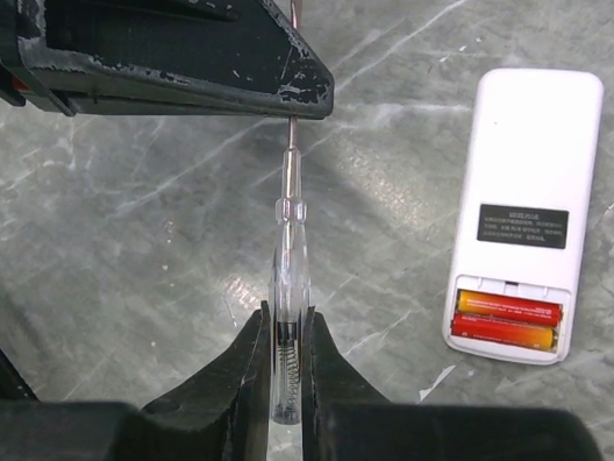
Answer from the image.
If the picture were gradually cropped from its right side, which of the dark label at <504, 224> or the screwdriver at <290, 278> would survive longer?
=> The screwdriver
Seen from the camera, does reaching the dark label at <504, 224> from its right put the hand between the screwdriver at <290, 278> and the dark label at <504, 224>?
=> No
